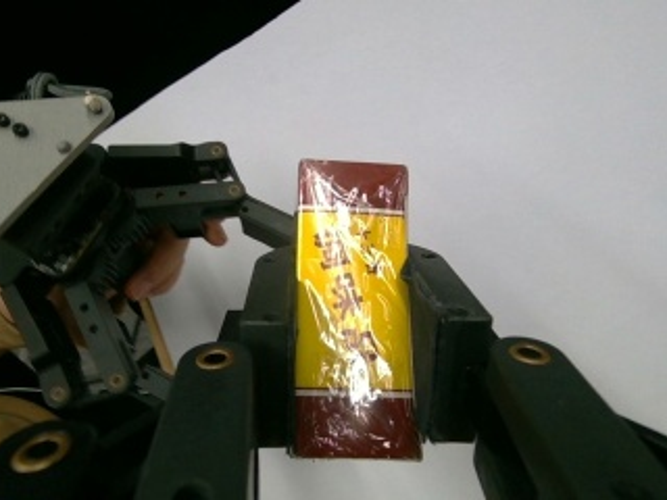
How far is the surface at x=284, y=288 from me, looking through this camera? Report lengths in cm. 8.7
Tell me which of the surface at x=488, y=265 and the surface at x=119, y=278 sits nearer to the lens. surface at x=119, y=278
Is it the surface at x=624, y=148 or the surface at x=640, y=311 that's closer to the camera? surface at x=640, y=311
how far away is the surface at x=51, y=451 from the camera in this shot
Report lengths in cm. 5.6
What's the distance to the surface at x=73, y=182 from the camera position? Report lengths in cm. 18.0
